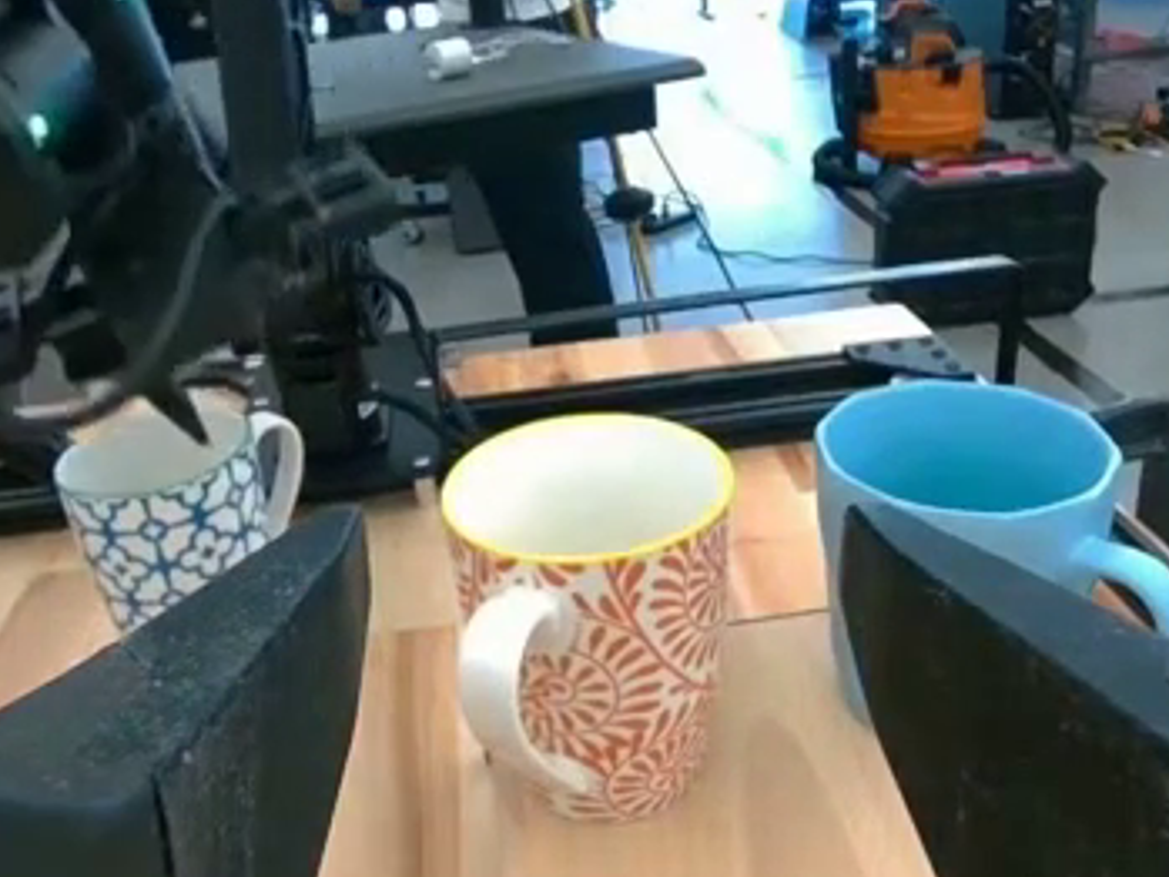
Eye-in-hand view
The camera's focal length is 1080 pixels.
- If this image were rotated a full 360 degrees, on which side of the blue-flowered mug located at (175, 503) would the white handle located at (517, 624) be, right or left?
- right
- If the arm was aimed at the patterned mug located at (584, 500) but stopped at the blue-flowered mug located at (175, 503), on which side of its target did it miss, left or right?
- left
